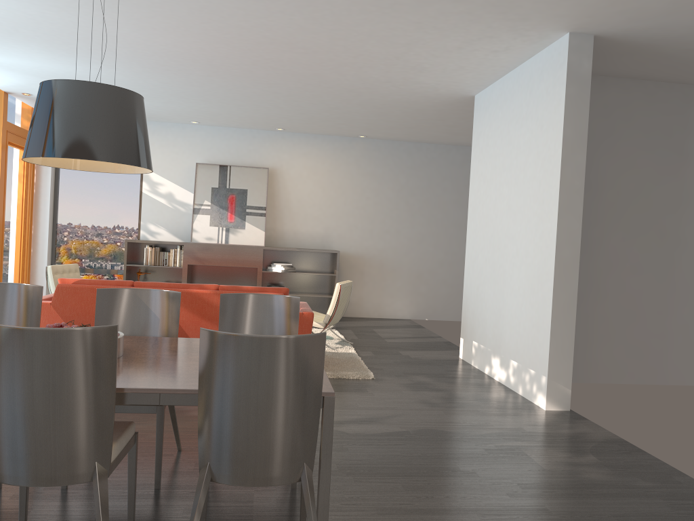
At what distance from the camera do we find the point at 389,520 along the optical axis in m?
2.87

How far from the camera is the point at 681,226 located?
629cm

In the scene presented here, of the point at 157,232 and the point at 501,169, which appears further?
the point at 157,232

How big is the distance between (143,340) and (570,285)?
11.4ft

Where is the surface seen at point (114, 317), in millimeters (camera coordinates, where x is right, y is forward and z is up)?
(-1365, 3535, -368)

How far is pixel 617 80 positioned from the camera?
615 cm

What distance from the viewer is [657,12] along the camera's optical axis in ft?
14.7

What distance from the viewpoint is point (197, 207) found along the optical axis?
9925mm

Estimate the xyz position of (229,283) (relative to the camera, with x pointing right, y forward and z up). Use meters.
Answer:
(-1.89, 9.64, -0.45)

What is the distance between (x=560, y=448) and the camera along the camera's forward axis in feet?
13.3

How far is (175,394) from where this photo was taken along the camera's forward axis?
7.69ft

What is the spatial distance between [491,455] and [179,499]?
1970mm

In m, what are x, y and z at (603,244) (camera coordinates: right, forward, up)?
(2.64, 6.18, 0.11)

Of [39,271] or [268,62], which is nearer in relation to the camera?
[268,62]

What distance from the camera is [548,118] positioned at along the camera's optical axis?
526cm

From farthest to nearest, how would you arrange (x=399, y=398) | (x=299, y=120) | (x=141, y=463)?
(x=299, y=120)
(x=399, y=398)
(x=141, y=463)

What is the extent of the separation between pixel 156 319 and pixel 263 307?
633 mm

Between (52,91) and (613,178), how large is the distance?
17.6 ft

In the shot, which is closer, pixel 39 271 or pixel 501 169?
pixel 501 169

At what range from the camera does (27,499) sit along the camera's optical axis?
8.55 ft

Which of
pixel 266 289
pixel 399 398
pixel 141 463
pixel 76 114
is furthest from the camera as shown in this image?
pixel 266 289

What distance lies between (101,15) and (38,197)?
17.9 feet

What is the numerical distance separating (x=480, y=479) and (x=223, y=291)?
2.97 metres
